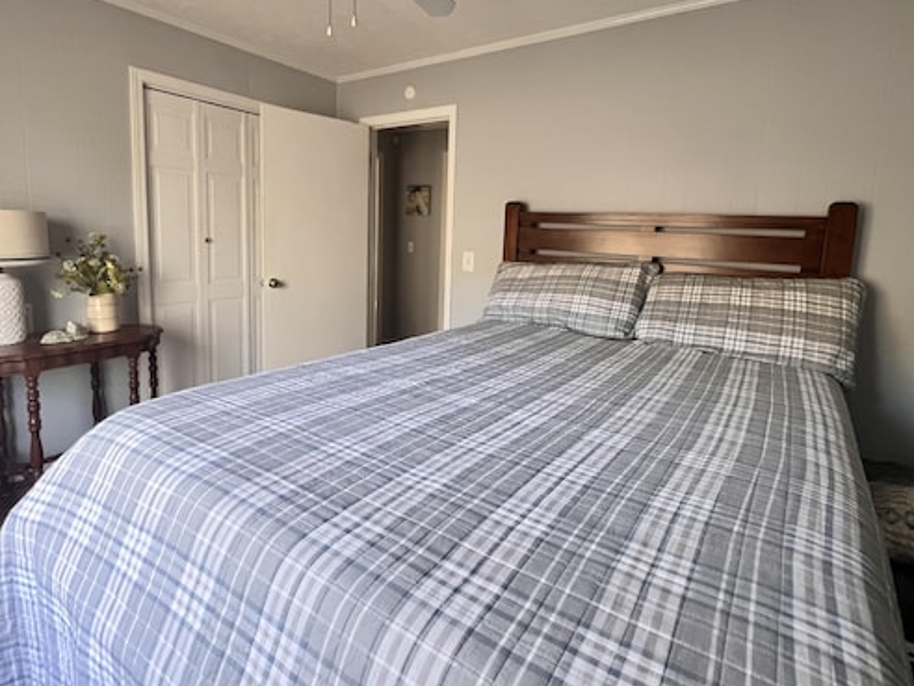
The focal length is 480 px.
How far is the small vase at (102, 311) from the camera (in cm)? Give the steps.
Edge pixels: (102, 293), (102, 333)
Actual size ~ 18.8 cm
Size in pixels = 333 - 293 = 40 px
Depth = focal length * actual size / size in pixels = 480 * 18.8 / 40 = 225.6 cm
